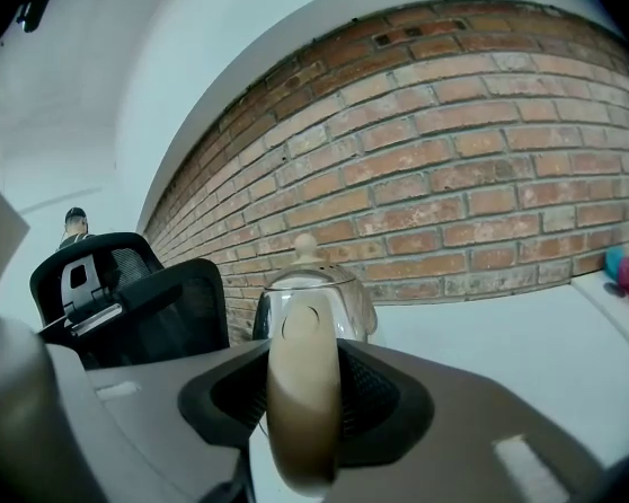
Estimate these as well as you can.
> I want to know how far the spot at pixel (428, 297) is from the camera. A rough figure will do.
36 centimeters
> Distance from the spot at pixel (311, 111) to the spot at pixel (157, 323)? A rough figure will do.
57 centimeters
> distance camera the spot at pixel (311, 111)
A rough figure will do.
35 centimeters
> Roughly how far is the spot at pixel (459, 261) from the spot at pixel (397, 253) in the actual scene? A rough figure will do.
14 centimeters
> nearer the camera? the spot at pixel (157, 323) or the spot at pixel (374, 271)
The spot at pixel (157, 323)
